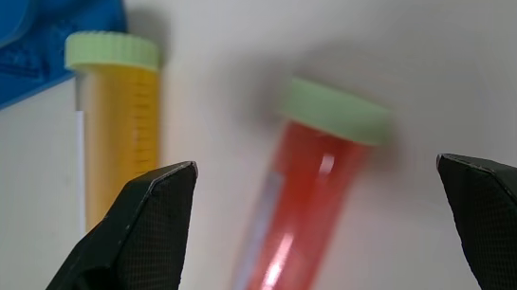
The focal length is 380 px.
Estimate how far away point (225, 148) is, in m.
0.150
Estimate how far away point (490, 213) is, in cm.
7.7
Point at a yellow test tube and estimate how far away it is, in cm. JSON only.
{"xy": [116, 63], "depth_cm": 14.0}
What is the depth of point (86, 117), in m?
0.146
